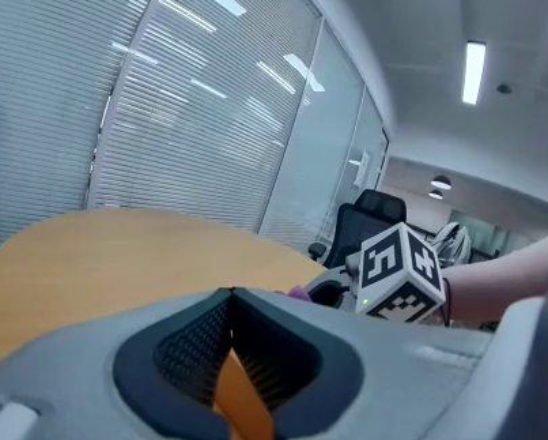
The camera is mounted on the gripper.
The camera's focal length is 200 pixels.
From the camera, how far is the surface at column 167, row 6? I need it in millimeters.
The camera is 521 mm from the surface at column 167, row 6.
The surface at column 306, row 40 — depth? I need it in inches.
I'd estimate 47.3 in.
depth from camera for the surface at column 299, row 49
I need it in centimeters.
Roughly 118.4 cm from the viewpoint.
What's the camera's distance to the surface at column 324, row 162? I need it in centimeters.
196.1 cm from the camera.
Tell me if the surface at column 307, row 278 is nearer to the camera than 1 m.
yes
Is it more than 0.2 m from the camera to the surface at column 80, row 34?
yes
